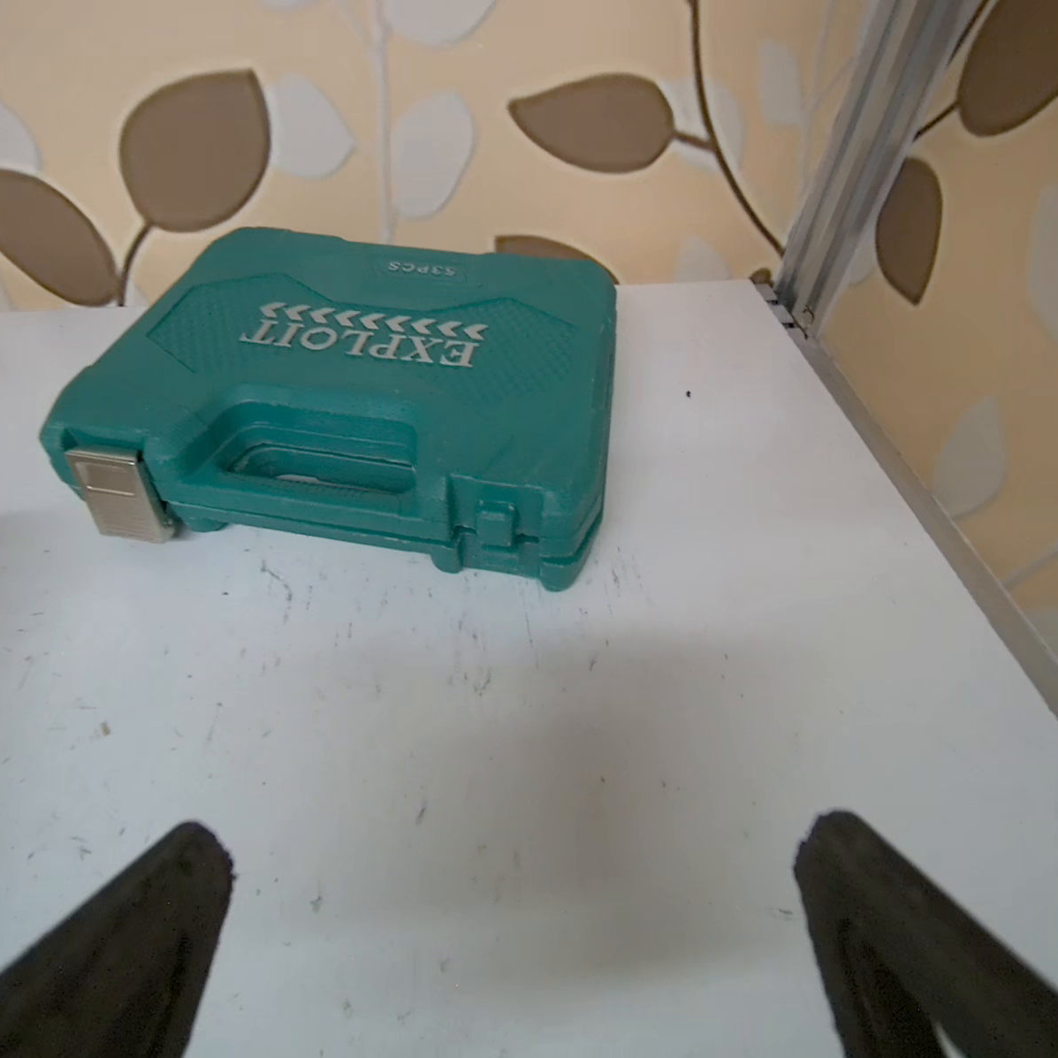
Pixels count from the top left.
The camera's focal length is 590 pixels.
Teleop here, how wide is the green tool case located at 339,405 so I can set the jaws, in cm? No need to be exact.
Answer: 24 centimeters.
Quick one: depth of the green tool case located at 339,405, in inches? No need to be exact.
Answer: 10 inches.
